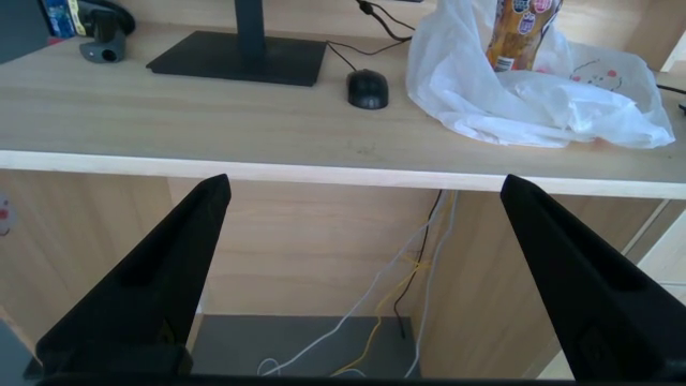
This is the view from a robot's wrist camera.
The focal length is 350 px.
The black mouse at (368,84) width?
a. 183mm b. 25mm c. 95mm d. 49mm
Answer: d
